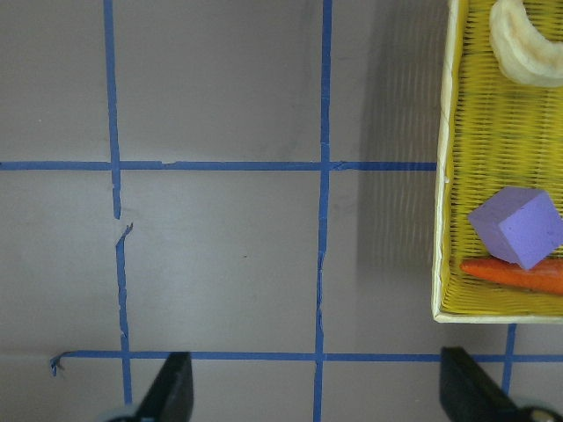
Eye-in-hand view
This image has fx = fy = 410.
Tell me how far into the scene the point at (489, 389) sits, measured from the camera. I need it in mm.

~115 millimeters.

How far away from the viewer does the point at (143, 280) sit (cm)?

~50.4 centimeters.

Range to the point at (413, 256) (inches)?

~19.4 inches.

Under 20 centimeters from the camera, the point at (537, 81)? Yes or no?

No.

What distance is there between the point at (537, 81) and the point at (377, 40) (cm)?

~17.0 centimeters.

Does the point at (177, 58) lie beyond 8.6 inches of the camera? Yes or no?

Yes.

